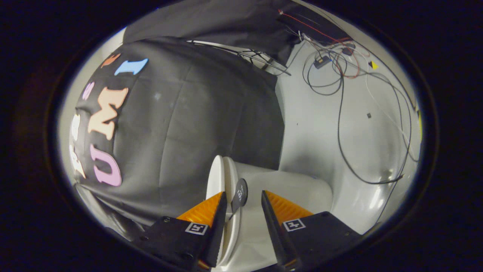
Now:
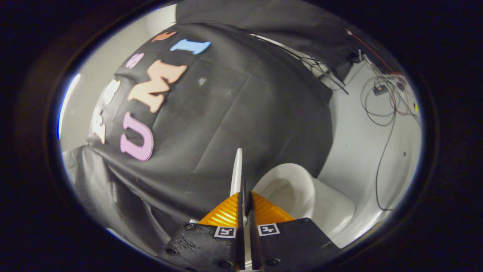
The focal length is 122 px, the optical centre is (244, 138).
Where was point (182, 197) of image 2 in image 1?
[161, 212]
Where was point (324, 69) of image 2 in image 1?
[266, 58]
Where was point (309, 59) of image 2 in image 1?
[249, 51]
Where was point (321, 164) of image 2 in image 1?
[278, 151]
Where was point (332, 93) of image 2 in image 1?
[277, 79]
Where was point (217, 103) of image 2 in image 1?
[159, 117]
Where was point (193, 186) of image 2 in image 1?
[165, 199]
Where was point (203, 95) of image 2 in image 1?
[145, 113]
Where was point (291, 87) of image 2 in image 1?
[226, 84]
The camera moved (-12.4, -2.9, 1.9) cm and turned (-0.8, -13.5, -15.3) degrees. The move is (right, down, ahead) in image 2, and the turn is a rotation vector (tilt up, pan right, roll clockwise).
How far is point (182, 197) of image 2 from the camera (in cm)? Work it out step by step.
Same point in image 1: (161, 212)
Lens distortion: too large to triangulate
Depth ≈ 55.1 cm
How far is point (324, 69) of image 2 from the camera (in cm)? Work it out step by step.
Same point in image 1: (266, 58)
Lens distortion: too large to triangulate
Depth ≈ 78.5 cm
